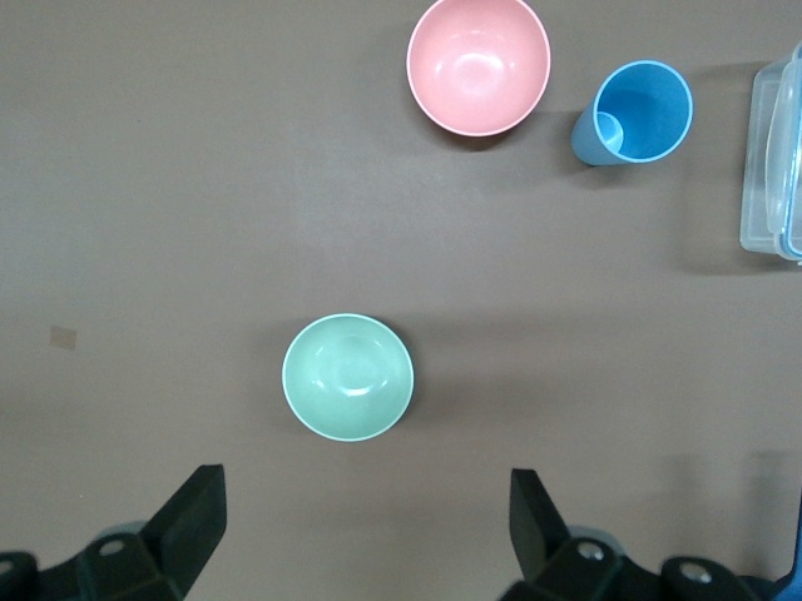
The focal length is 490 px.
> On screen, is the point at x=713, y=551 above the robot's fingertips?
No.
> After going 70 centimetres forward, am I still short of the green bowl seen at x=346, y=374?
No
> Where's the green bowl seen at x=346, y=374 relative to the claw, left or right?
Left, that's it.
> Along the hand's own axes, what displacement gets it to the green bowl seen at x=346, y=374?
Shift 5.0 centimetres to the left, 6.5 centimetres down and 37.3 centimetres forward.
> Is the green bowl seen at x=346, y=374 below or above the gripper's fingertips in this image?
In the image, the green bowl seen at x=346, y=374 is above the gripper's fingertips.
